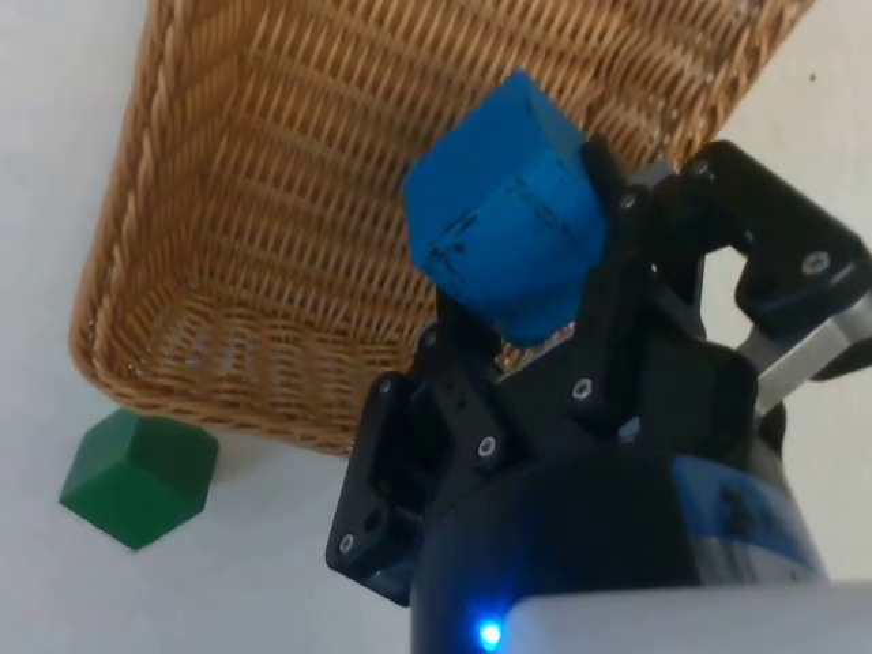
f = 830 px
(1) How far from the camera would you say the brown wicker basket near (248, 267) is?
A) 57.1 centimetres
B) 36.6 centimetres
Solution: B)
